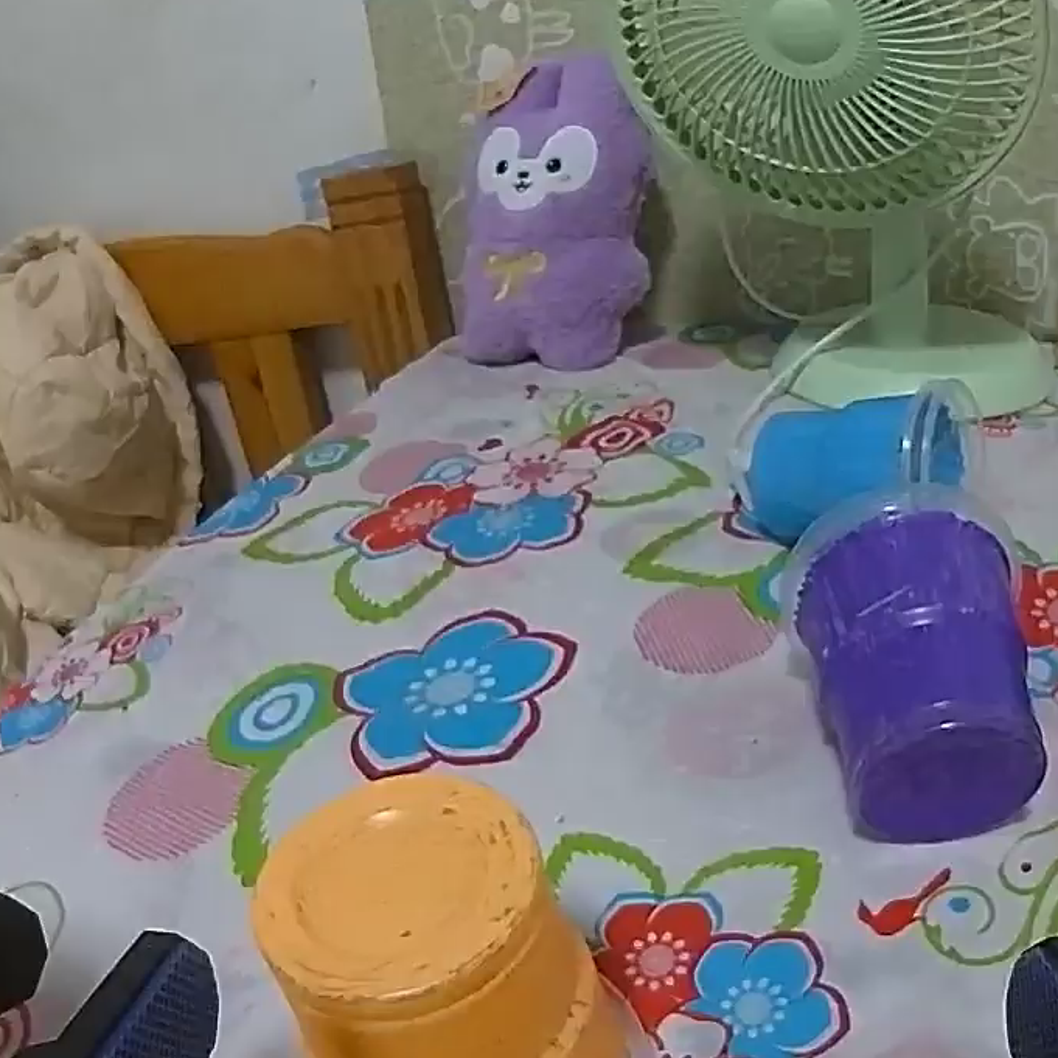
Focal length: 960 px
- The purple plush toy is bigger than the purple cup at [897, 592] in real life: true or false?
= true
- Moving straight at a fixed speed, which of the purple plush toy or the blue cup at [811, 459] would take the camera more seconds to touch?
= the purple plush toy
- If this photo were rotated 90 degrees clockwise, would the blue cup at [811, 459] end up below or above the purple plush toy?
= below
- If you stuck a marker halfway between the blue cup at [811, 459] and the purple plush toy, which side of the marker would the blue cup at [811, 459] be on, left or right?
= right
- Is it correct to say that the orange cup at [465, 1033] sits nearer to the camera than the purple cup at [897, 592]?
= yes
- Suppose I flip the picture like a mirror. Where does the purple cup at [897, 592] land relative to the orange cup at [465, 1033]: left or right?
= left
